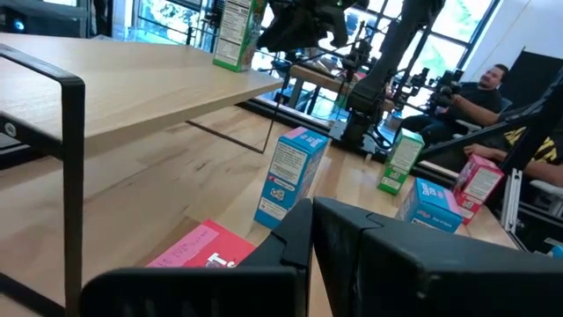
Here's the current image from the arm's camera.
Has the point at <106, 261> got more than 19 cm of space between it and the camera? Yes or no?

yes

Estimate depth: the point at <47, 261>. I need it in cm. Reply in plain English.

The point at <47, 261> appears at a camera distance of 24.3 cm.

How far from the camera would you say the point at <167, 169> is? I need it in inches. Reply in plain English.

The point at <167, 169> sits 16.5 in from the camera.

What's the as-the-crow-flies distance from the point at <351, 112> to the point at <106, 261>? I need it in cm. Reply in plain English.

From the point at <351, 112> to the point at <106, 261> it is 61.9 cm.

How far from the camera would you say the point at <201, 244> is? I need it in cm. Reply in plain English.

Looking through the camera, the point at <201, 244> is about 14.7 cm away.

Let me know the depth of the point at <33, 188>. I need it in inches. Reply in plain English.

In this image, the depth of the point at <33, 188> is roughly 12.2 in.

